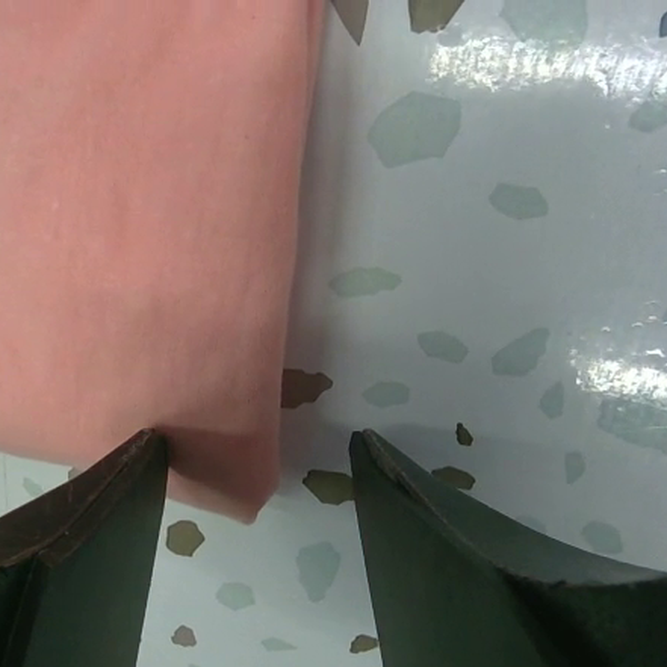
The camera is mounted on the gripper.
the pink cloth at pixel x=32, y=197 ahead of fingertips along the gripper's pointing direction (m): 0.049
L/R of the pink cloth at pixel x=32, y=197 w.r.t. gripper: left
